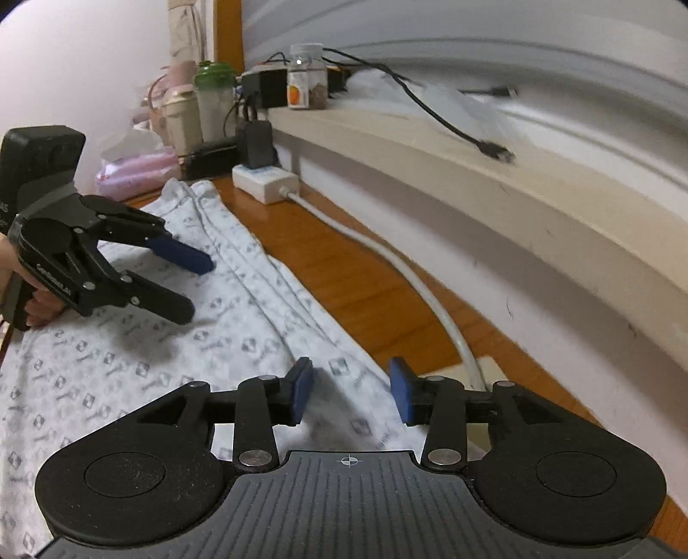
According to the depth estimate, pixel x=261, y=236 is 304 millimeters from the camera.
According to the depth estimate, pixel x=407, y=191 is 256 millimeters from the camera.
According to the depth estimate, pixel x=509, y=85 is 217 millimeters from the camera.
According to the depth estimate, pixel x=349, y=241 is 293 millimeters from the camera.
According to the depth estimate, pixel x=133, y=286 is 148 millimeters from the camera.
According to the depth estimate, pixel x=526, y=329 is 187 millimeters from the camera.
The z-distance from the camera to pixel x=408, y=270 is 239 millimeters.
